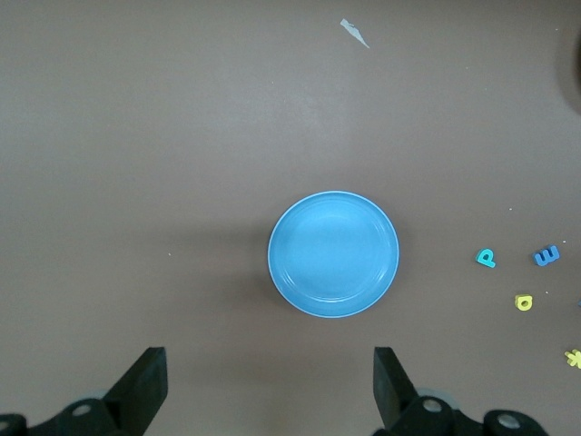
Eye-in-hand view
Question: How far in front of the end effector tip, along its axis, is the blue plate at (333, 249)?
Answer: The blue plate at (333, 249) is 37.9 cm ahead.

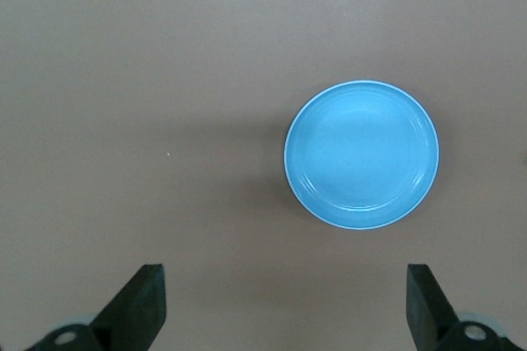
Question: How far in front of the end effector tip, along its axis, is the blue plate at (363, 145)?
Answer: The blue plate at (363, 145) is 37.4 cm ahead.

